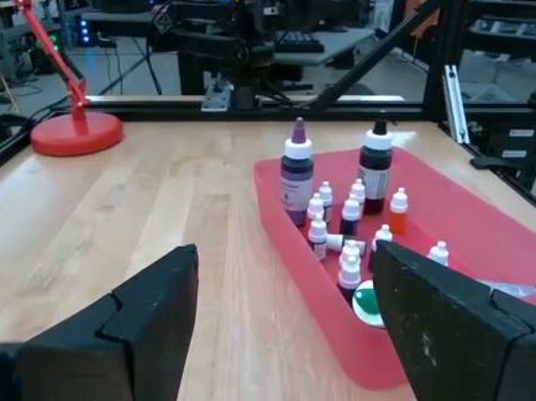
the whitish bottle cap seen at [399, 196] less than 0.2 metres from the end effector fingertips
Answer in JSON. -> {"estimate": false}
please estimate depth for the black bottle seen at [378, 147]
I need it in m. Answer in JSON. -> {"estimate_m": 0.441}
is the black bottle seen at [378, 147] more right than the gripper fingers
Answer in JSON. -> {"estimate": true}
